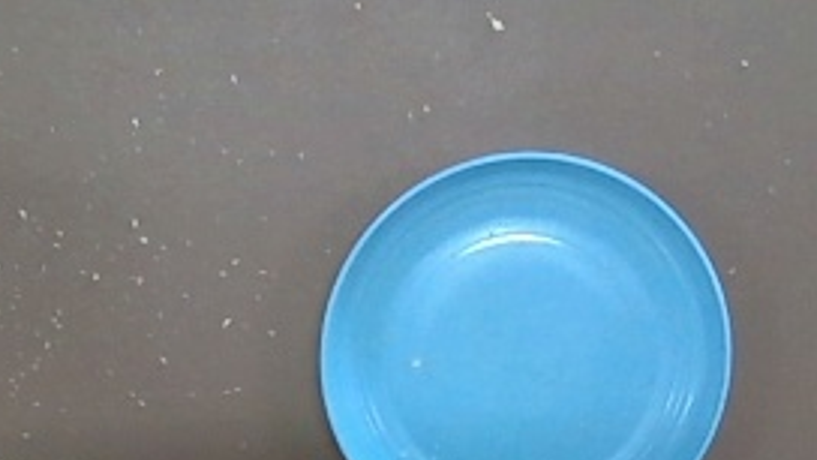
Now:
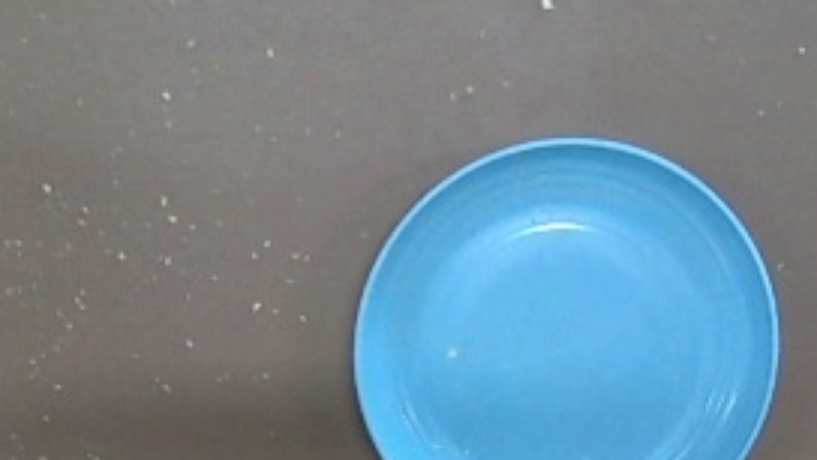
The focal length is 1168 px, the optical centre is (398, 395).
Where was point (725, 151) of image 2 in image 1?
[674, 162]
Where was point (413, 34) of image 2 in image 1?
[370, 57]
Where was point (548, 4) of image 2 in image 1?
[499, 26]
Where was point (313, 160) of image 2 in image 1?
[278, 180]
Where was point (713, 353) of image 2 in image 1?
[669, 357]
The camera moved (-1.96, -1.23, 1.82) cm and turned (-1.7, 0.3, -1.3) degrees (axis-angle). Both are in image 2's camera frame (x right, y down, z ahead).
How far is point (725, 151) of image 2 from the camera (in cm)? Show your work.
Match in image 1: (674, 162)
Lens distortion: small
Corrected for the turn = (674, 162) rotated by (1.7, -0.3, 1.3) degrees = (675, 132)
Parallax in x = 675 - 725 = -50 px
Pixels from centre = 675 - 398 = 277 px
Depth = (focal length * move right - pixels from centre * move ahead) / parallax = (1168 * (-1.96) - 277 * 1.82) / (-50) = (-2289.28 - 504.14) / (-50) = -2793.42 / (-50) = 55.9 cm
